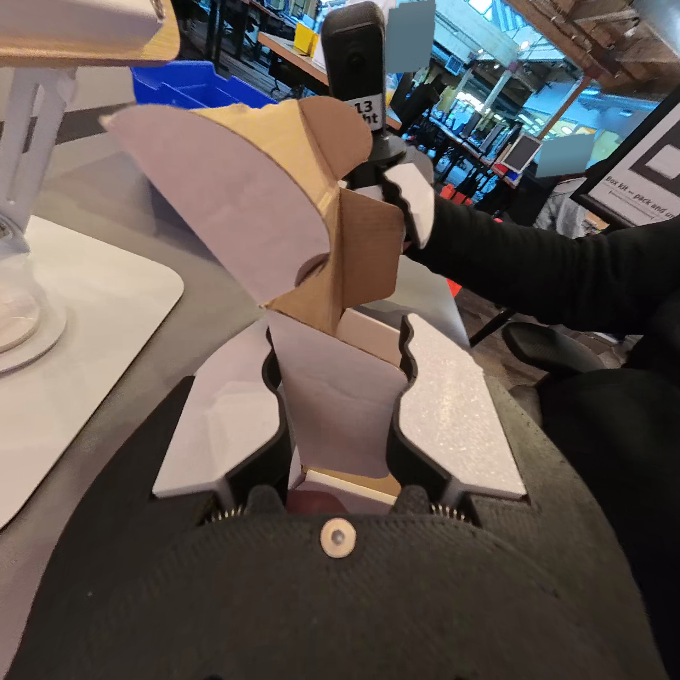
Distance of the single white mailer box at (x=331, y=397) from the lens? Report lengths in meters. The depth is 0.110 meters.
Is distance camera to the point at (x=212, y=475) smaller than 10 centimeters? yes
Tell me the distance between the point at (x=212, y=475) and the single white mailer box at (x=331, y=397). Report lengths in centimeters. Straight line: 5.4 centimeters.
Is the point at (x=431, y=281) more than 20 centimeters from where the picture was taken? yes
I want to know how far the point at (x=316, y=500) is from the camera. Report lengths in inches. The camera is 6.7 inches from the point at (x=316, y=500).
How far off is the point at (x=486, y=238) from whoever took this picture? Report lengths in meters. I'd say 0.356 meters.
